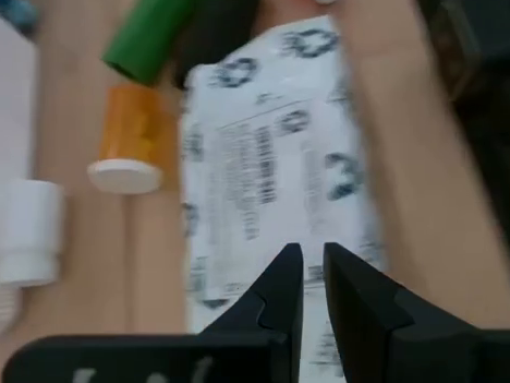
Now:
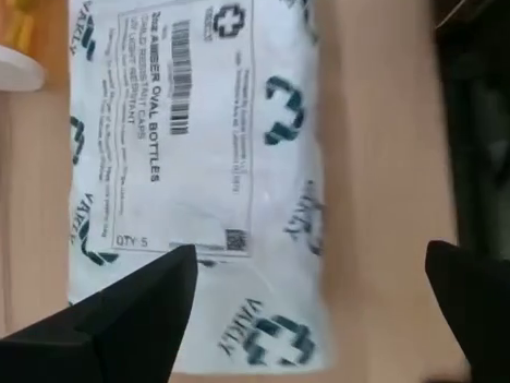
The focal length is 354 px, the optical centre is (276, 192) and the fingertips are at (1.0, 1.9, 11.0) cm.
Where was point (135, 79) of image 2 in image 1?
[231, 169]
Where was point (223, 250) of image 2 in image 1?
[306, 287]
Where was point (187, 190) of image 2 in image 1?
[276, 244]
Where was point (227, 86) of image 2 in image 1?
[299, 164]
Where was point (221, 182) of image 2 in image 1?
[301, 232]
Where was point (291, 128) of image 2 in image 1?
[349, 185]
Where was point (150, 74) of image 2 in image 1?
[242, 165]
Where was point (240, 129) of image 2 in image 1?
[311, 192]
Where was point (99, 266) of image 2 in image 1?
[212, 310]
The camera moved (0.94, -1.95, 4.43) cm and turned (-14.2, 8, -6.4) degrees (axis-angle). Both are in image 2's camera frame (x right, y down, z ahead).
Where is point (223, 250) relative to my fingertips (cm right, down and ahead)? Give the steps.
In image 1: (306, 287)
Lens distortion: small
With the camera's turn undone = (306, 287) rotated by (14.2, -8, 6.4) degrees = (251, 197)
Parallax in y = 197 - 250 = -53 px
Pixels from centre = 197 - 192 = 5 px
Depth = (focal length * move down - pixels from centre * move ahead) / parallax = (354 * (-1.95) - 5 * 4.43) / (-53) = (-690.3 - 22.15) / (-53) = -712.45 / (-53) = 13.4 cm
Right of the camera = (x - centre x) * depth / focal length = (223 - 276) * 13.4 / 354 = -2.0 cm
Down from the camera = (y - centre y) * depth / focal length = (250 - 192) * 13.4 / 354 = 2.2 cm
Offset = (right, down, depth) - fingertips = (-2.0, 2.2, 13.4) - (1.0, 1.9, 11.0) = (-3.0, 0.3, 2.4) cm
Would the fingertips close on that exact spot? no
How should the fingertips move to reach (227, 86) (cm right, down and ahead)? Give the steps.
In image 1: (299, 164)
Lens distortion: small
With the camera's turn undone = (299, 164) rotated by (14.2, -8, 6.4) degrees = (257, 72)
Parallax in x = 257 - 227 = 30 px
Pixels from centre = 257 - 276 = -19 px
Depth = (focal length * move right - pixels from centre * move ahead) / parallax = (354 * 0.94 - (-19) * 4.43) / 30 = (332.76 - (-84.17)) / 30 = 416.93 / 30 = 13.9 cm
Right of the camera = (x - centre x) * depth / focal length = (227 - 276) * 13.9 / 354 = -1.9 cm
Down from the camera = (y - centre y) * depth / focal length = (86 - 192) * 13.9 / 354 = -4.2 cm
Offset = (right, down, depth) - fingertips = (-1.9, -4.2, 13.9) - (1.0, 1.9, 11.0) = (-2.9, -6.1, 2.9) cm
Would the fingertips close on that exact spot? no
